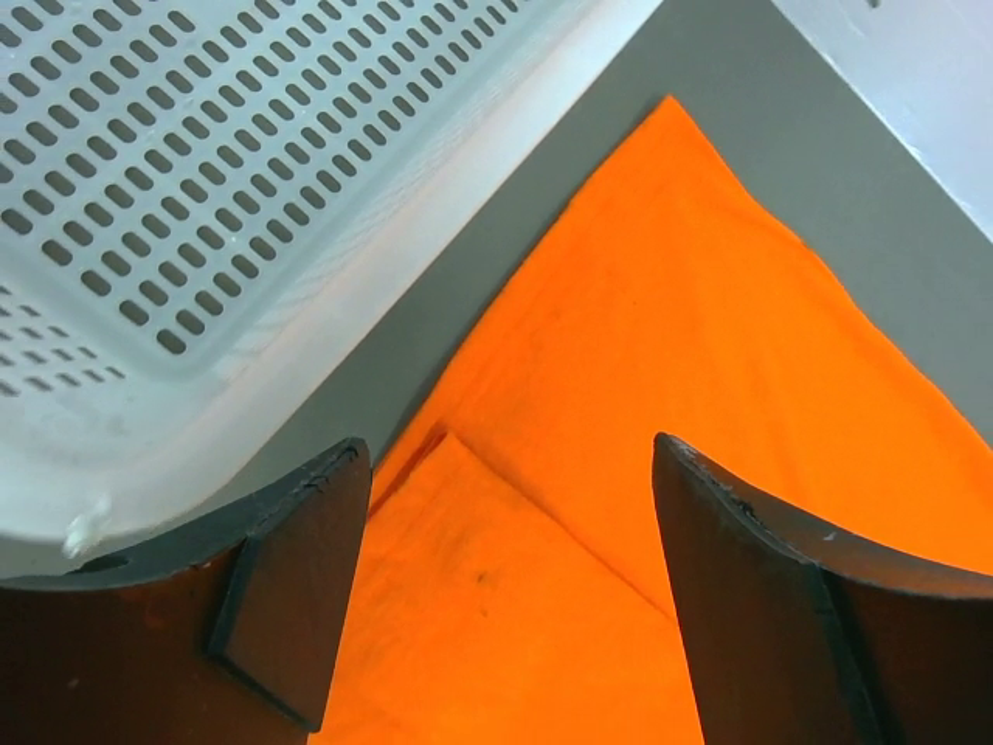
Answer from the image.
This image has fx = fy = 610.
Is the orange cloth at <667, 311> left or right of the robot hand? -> right
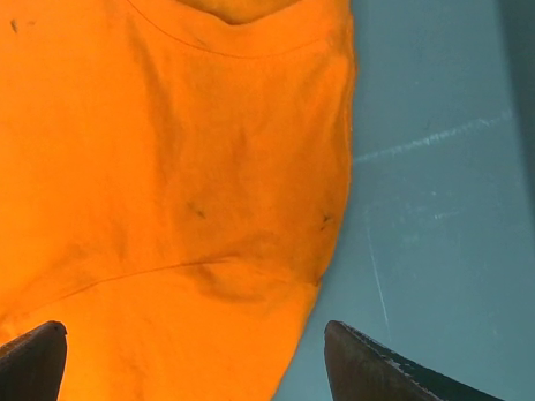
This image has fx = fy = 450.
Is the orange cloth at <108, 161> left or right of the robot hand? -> left
